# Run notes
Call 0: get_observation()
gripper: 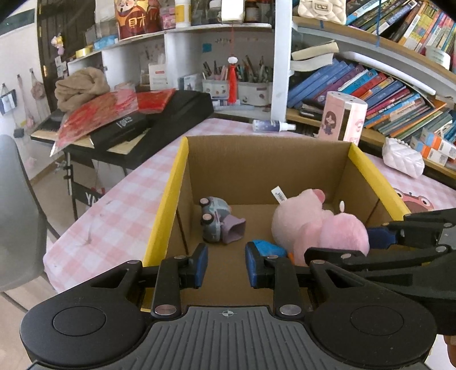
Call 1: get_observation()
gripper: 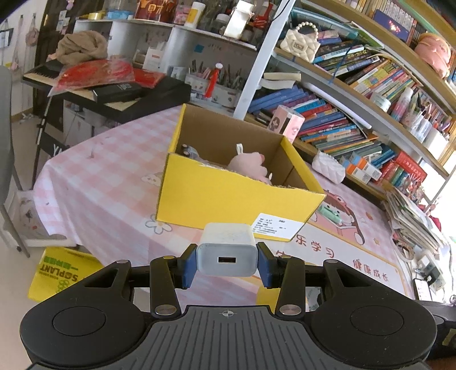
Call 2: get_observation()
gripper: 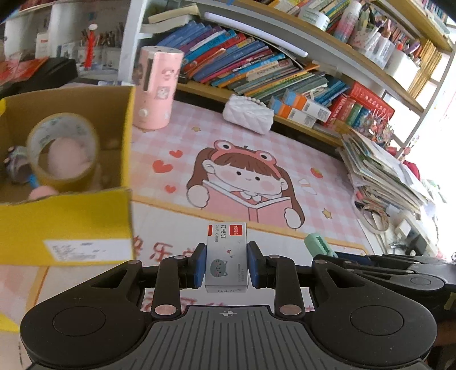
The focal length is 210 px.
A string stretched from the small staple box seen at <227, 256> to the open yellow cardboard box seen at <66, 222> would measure 12.8 centimeters.
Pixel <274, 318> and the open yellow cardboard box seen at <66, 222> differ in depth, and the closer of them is pixel <274, 318>.
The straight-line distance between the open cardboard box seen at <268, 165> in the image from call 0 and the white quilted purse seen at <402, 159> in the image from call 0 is 39.4 centimeters.
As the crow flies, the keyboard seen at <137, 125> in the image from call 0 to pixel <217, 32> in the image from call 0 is 57.6 centimeters.
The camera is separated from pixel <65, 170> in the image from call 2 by 19.2 centimeters.
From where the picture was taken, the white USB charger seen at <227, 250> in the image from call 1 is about 12.6 centimeters away.
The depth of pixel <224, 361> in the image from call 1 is 4.0 centimeters.
